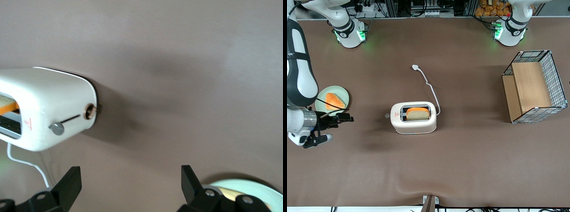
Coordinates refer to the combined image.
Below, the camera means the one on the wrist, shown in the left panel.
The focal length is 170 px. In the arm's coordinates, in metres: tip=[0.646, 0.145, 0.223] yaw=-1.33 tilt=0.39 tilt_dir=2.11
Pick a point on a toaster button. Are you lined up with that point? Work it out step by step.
Toaster button: at (57, 129)
Spot straight below the gripper: (178, 107)
Gap right in the image: about -0.181 m
Gap up in the image: about -0.017 m
Image right, in the arm's axes = (cos(yaw), sin(yaw)) = (cos(-1.33), sin(-1.33)) = (0.238, -0.971)
Image up, in the arm's axes = (-sin(yaw), cos(yaw)) = (0.971, 0.238)
Move = gap right * image right + gap up * image up = -0.181 * (0.238, -0.971) + (-0.017) * (0.971, 0.238) = (-0.060, 0.172) m
Goal = tip + move = (0.646, 0.145) + (-0.060, 0.172) = (0.586, 0.317) m
Distance to move = sqrt((-0.060)^2 + 0.172^2) = 0.182 m
Lined up (within 0.02 m)? 0.182 >= 0.02, so no
